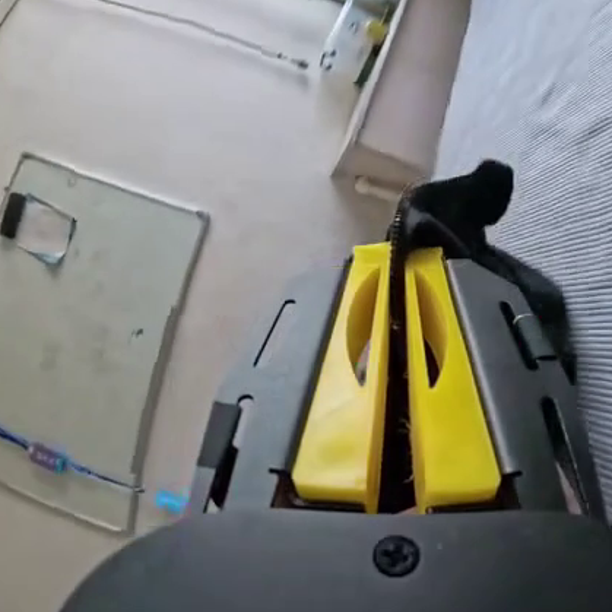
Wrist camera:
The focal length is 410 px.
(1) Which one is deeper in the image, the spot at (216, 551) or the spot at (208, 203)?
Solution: The spot at (208, 203).
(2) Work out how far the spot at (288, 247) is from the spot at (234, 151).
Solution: 1.4 ft.
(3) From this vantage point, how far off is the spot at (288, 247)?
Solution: 4.9 ft.
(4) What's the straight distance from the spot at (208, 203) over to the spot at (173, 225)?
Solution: 0.5 ft.
